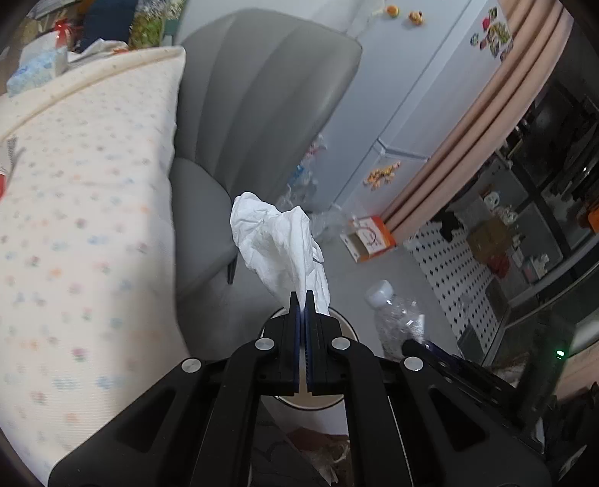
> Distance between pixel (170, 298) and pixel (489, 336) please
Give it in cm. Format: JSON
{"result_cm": 218.7}
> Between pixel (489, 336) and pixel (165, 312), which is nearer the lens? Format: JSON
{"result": "pixel (165, 312)"}
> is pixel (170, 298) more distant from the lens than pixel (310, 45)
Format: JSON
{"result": false}
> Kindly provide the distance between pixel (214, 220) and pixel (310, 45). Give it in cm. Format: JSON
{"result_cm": 43.4}
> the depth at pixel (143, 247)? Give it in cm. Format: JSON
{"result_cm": 12.6}
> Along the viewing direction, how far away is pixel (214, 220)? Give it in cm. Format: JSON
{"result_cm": 50.7}
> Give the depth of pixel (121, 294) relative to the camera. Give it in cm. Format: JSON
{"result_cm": 10.3}
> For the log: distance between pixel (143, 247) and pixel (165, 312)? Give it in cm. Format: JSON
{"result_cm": 4.3}
